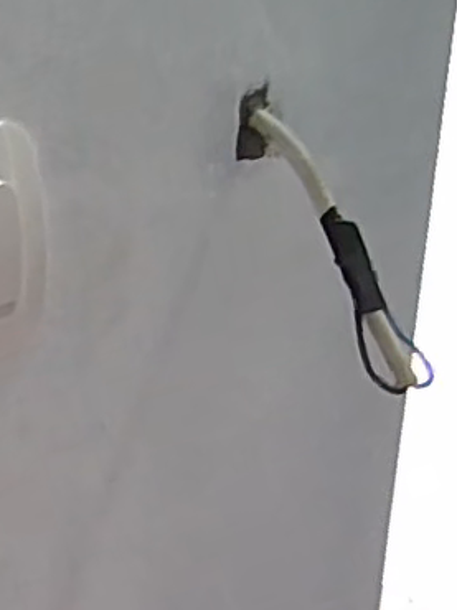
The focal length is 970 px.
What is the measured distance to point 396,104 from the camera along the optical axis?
1.671 feet

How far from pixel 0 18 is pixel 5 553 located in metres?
0.192

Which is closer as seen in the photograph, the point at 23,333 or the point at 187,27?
the point at 23,333

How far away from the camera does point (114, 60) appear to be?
1.122 feet

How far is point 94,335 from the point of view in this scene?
14.56 inches

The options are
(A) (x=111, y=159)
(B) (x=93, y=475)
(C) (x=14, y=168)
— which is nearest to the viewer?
(C) (x=14, y=168)

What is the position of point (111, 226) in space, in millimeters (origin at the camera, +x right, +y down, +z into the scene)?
(-44, -29, 361)

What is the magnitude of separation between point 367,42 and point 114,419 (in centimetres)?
22.1

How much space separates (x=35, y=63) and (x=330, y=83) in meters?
0.180

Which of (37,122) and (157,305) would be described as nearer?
(37,122)

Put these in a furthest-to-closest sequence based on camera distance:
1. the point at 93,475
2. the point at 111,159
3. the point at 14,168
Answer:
the point at 93,475
the point at 111,159
the point at 14,168

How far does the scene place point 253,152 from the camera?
0.414 meters

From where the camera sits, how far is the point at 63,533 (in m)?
0.387

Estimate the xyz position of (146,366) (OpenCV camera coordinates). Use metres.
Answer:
(-0.034, 0.025, 0.400)

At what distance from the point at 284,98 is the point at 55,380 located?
0.165 metres

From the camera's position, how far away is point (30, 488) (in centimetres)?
36.3

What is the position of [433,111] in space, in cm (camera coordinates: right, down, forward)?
(11.3, -10.7, 53.6)

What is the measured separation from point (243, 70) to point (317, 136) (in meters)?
0.074

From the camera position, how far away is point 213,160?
0.400 meters

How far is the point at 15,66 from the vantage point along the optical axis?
0.310 m

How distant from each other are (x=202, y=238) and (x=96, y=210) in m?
0.066

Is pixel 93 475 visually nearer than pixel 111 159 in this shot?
No

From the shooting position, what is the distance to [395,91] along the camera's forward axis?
50.2 cm
